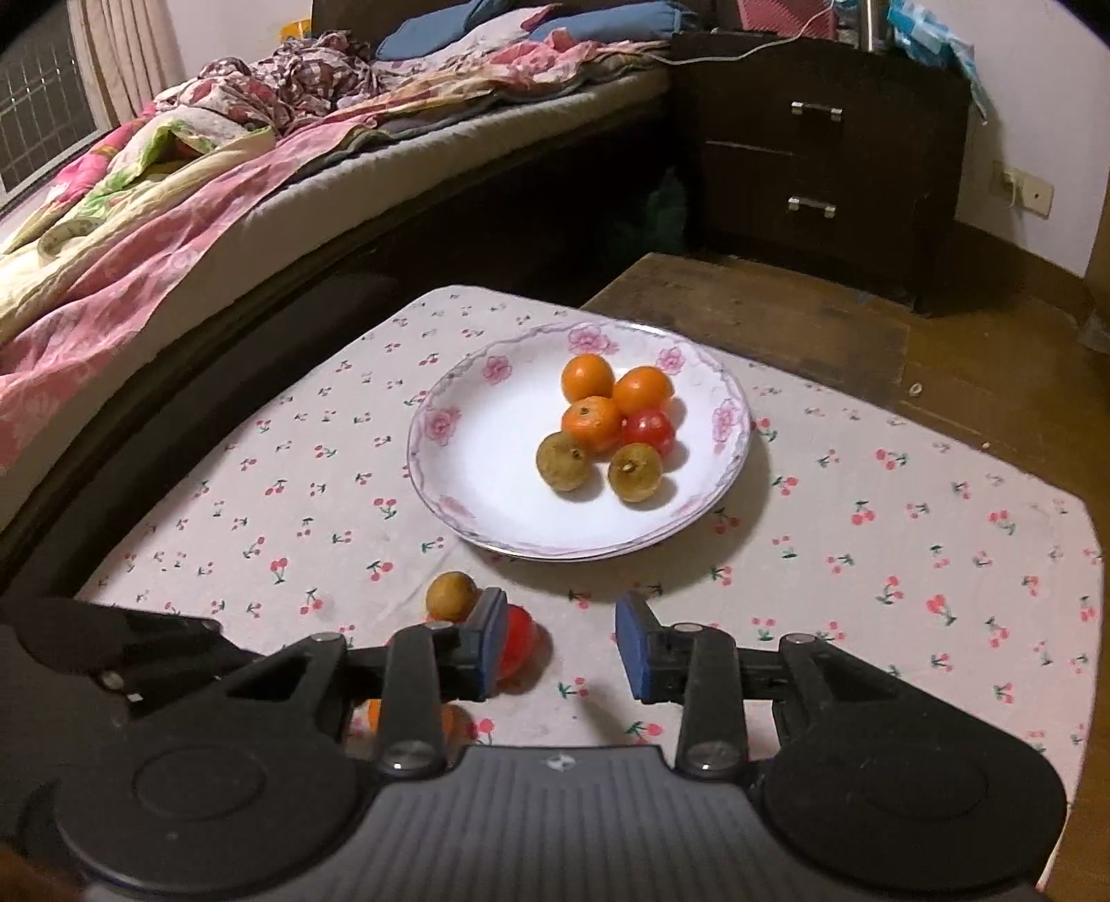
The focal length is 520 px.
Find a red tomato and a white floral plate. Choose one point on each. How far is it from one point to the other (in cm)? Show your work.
Red tomato: pixel (649, 427), depth: about 26.3 cm
White floral plate: pixel (479, 427), depth: about 31.0 cm
Gap across the image: about 9.5 cm
Depth gap = 31.0 - 26.3 = 4.7 cm
Distance = sqrt(gap across the image^2 + depth gap^2) = sqrt(9.5^2 + 4.7^2) = 10.6 cm
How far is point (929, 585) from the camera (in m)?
0.20
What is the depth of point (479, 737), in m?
0.20
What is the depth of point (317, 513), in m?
0.29
